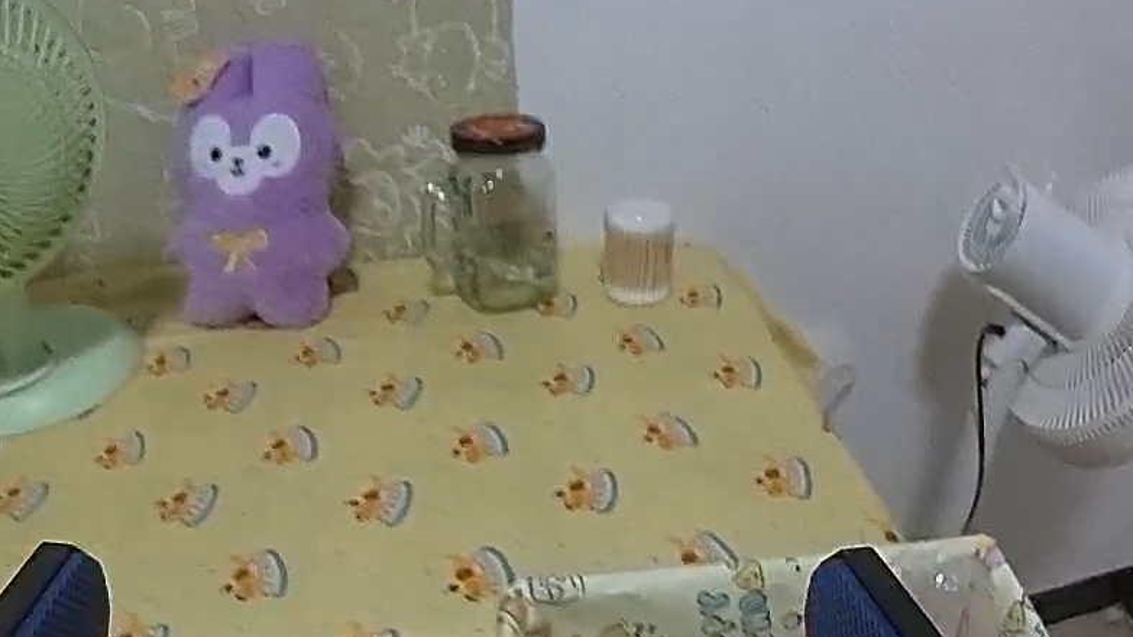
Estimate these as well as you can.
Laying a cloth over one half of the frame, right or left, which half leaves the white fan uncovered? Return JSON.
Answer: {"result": "left"}
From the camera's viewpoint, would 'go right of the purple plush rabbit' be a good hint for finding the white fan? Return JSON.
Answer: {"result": "yes"}
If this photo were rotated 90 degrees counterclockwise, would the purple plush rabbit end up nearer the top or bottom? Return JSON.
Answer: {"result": "bottom"}
